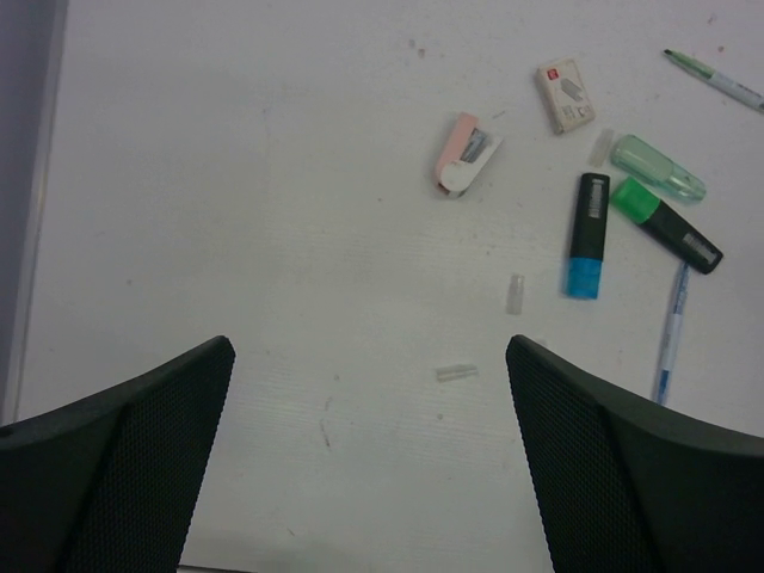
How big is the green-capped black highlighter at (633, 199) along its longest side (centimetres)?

10.5cm

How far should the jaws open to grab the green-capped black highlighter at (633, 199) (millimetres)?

26mm

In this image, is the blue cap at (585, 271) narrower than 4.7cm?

yes

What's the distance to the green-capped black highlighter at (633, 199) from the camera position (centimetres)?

38.3cm

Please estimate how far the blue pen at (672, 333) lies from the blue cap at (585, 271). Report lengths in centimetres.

9.6cm

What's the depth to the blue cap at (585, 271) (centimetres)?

38.2cm

